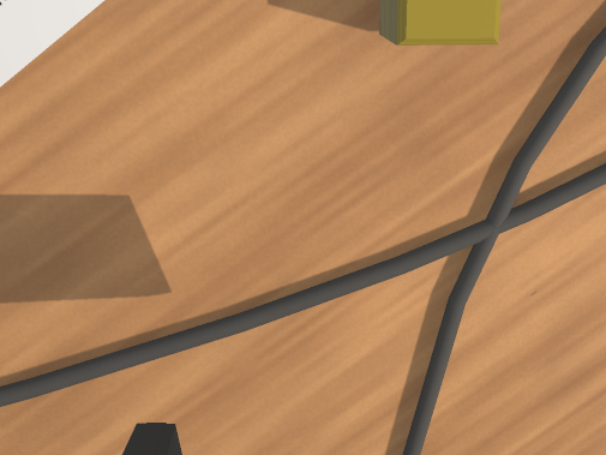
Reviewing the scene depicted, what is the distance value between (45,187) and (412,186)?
0.076m

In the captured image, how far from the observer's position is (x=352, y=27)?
159mm

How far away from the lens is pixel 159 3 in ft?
0.507

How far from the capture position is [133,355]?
17.5 centimetres

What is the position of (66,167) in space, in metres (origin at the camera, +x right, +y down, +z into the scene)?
(-0.047, -0.012, 0.164)

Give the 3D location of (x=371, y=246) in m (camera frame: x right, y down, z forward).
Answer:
(0.015, 0.004, 0.177)

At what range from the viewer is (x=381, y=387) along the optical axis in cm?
18.9

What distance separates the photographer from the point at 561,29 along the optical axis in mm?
164

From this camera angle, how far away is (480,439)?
19.8 centimetres

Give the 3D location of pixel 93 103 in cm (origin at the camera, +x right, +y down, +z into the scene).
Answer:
(-4.1, -2.4, 16.0)

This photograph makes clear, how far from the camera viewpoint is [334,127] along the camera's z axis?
16.6 centimetres

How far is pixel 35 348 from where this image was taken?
176 mm

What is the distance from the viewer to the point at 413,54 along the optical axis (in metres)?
0.163
